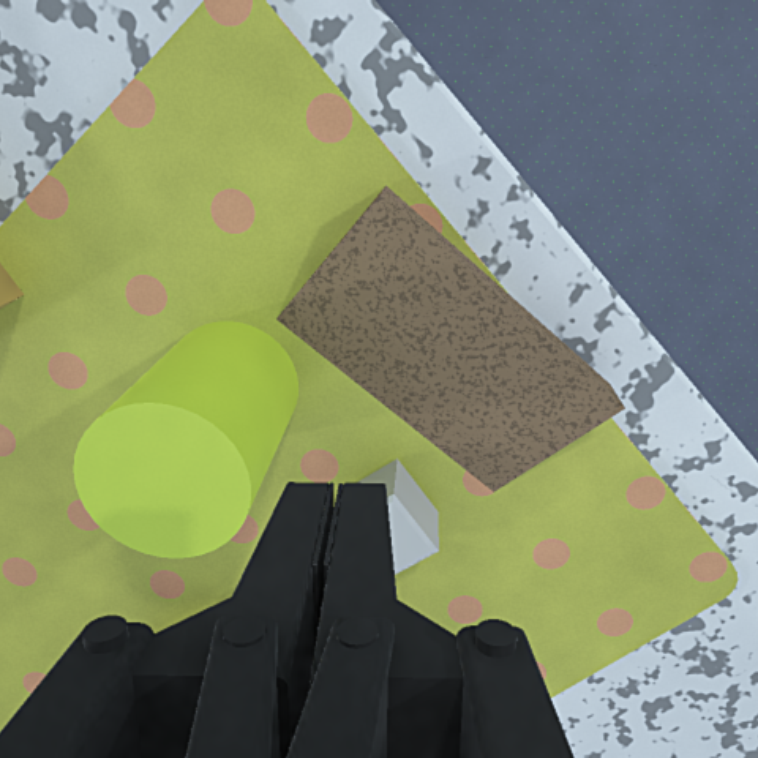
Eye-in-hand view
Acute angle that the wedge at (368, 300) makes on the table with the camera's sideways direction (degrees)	40°
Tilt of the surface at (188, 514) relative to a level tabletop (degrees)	0°
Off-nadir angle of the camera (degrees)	22°
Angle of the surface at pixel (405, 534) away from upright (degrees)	89°
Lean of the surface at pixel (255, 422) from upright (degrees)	0°
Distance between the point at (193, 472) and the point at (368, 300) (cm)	7 cm
